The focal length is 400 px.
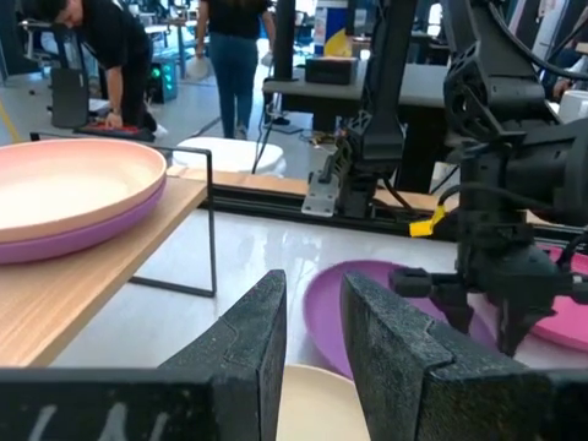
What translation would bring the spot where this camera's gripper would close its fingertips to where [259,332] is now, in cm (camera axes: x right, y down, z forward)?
(-1.2, 0.0, -4.0)

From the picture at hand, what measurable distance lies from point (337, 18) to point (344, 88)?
0.237 metres

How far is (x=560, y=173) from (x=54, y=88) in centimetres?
397.1

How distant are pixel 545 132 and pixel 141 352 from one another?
0.398 metres

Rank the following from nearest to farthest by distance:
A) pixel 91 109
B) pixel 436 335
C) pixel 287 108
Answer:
pixel 436 335 < pixel 287 108 < pixel 91 109

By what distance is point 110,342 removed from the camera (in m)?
0.391

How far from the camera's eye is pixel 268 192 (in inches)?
27.27

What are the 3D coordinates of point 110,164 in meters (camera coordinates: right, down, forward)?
(-0.167, -0.051, 0.354)

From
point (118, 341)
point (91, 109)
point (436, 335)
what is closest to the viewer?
point (436, 335)

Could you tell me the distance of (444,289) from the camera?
1.182 ft

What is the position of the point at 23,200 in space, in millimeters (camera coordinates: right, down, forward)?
(-225, -17, 318)

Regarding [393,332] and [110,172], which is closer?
[393,332]

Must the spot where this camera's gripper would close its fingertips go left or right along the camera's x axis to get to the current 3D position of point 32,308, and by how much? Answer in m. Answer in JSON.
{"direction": "left", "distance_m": 0.162}

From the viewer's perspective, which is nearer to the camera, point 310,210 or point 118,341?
point 118,341

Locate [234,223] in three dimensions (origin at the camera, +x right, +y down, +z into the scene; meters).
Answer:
(-0.094, 0.005, 0.617)

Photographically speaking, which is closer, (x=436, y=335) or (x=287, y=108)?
(x=436, y=335)

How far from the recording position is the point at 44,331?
0.706 ft

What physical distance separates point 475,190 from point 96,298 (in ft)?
0.979

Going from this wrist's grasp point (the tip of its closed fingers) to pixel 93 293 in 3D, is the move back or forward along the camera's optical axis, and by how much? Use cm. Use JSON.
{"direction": "forward", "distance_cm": 13.4}

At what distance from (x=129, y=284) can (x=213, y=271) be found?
0.366 feet

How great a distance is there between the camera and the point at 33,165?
0.346 metres

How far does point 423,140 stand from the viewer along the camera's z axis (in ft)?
2.889

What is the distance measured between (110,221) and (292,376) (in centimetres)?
19.7

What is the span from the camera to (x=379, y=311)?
0.257ft

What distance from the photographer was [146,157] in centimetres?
34.4

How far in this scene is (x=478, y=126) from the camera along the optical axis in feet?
1.084

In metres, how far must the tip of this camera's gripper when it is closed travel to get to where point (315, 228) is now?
0.509
